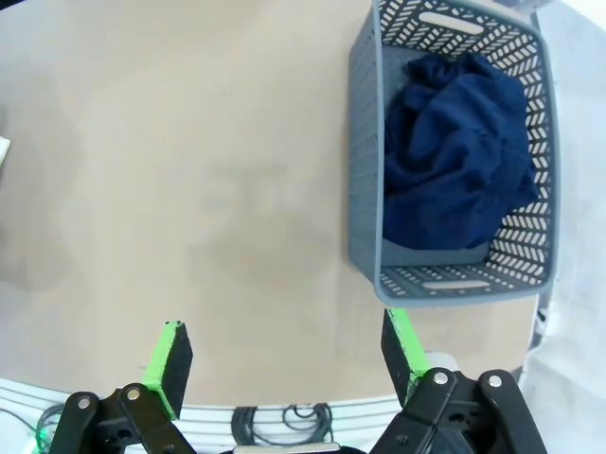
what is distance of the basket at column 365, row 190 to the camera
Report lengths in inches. Its depth is about 12.4 inches.
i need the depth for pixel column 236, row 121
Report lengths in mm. 376 millimetres.
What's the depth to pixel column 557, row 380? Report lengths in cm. Its depth is about 115.2 centimetres.
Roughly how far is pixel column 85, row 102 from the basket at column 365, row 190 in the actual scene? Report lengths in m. 0.354 metres or so.
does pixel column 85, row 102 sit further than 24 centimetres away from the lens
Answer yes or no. yes
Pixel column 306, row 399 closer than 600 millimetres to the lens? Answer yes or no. yes
